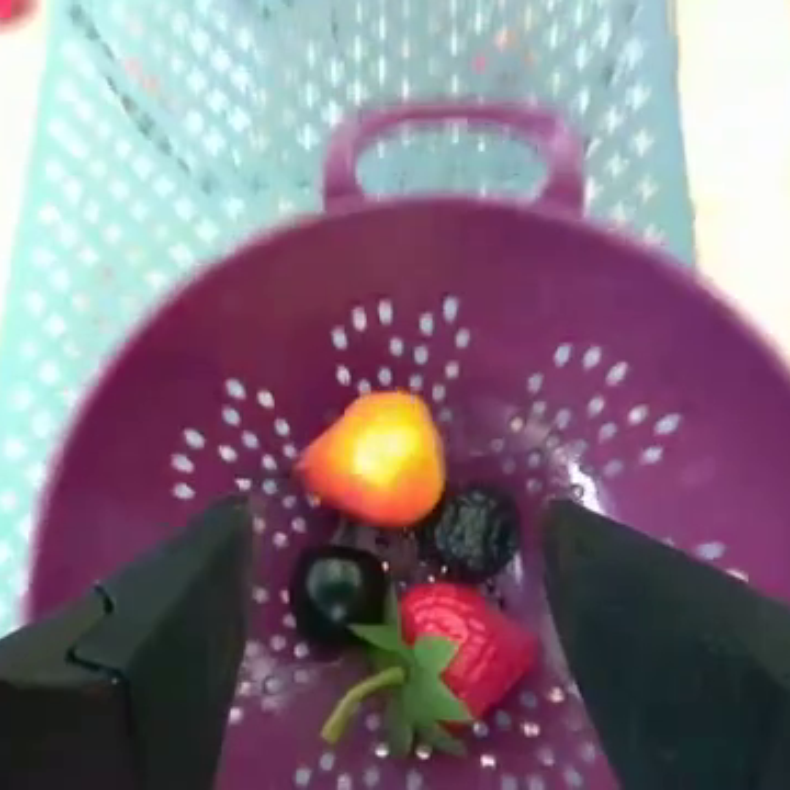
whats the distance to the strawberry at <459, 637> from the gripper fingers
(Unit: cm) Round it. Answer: It measures 6 cm.
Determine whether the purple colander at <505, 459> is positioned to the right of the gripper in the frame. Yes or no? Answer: yes
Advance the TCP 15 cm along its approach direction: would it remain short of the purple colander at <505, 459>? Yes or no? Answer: no
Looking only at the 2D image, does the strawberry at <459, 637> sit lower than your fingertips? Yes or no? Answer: Yes.
